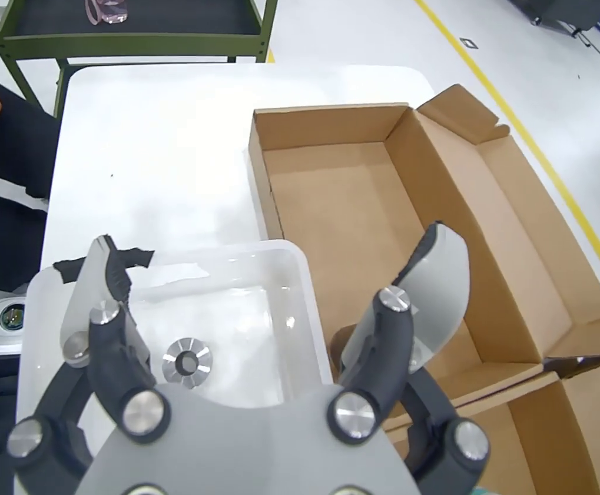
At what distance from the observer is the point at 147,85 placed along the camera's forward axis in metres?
0.362

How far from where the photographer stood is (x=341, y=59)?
141.2 centimetres

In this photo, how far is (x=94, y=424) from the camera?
0.224 metres

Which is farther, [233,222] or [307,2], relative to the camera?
[307,2]

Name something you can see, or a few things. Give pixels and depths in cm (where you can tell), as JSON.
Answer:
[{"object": "white tabletop", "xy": [161, 146], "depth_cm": 33.4}, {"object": "clear tray", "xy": [307, 298]}, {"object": "silver disc", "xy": [188, 361], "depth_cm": 21.8}]

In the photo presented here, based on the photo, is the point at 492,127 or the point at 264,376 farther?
the point at 492,127

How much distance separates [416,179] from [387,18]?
1967 millimetres

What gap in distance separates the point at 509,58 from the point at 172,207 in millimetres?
2530

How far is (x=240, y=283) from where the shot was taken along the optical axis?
287 millimetres

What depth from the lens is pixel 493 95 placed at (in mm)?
1613

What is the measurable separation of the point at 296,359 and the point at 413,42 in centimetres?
206.6

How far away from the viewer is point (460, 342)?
332 millimetres

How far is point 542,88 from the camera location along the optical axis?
5.914 ft

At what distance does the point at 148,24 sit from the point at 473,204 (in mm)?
887

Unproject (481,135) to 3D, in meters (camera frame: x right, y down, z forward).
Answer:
(0.293, -0.180, 0.463)

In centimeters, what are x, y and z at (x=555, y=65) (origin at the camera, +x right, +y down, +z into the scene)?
(190.7, -133.3, 201.8)

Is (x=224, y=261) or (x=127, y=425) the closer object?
(x=127, y=425)

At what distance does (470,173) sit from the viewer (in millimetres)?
382
